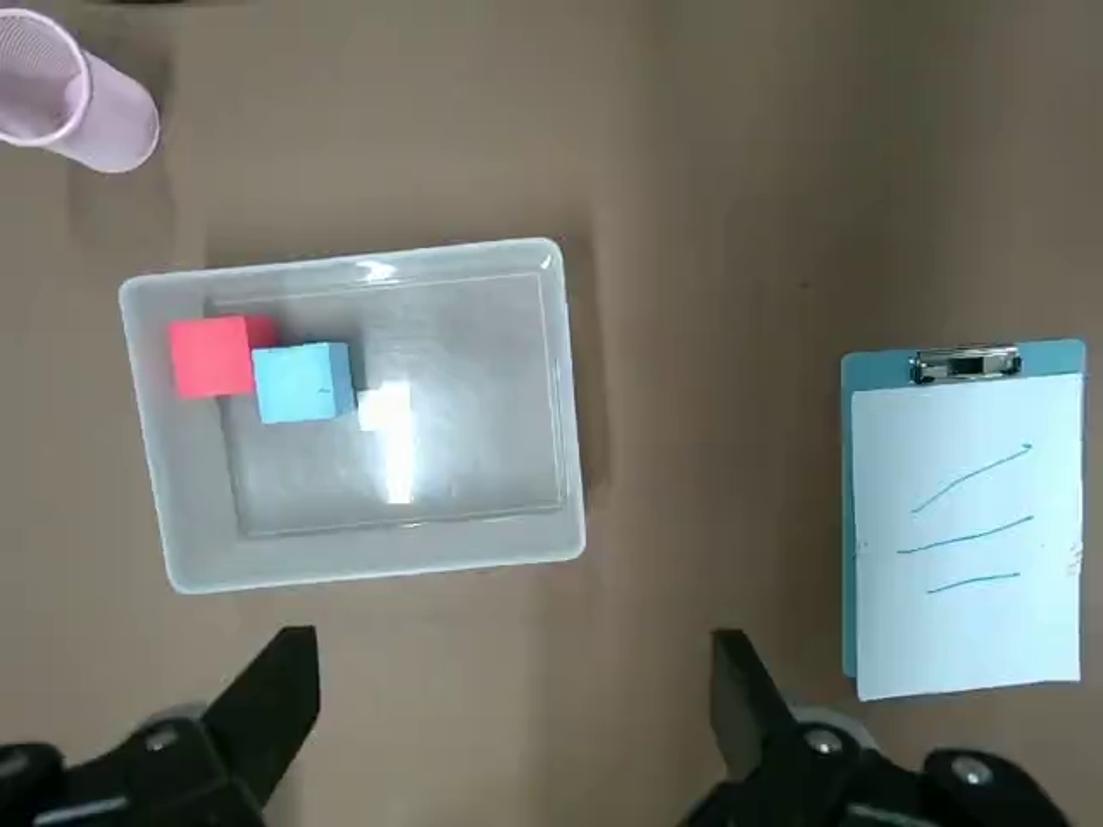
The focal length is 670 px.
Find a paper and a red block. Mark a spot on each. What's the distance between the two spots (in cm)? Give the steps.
Paper: at (967, 469), depth ≈ 60.9 cm
Red block: at (212, 348), depth ≈ 52.4 cm
Difference across the image ≈ 65.6 cm
Depth difference = 60.9 - 52.4 = 8.5 cm
Straight-line distance = √(difference across the image² + depth difference²) = √(65.6² + 8.5²) = 66.1 cm
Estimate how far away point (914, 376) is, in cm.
59.8
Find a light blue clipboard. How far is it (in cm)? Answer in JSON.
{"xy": [886, 369], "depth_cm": 59.7}
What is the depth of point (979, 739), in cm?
64.6
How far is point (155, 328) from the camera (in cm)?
50.8
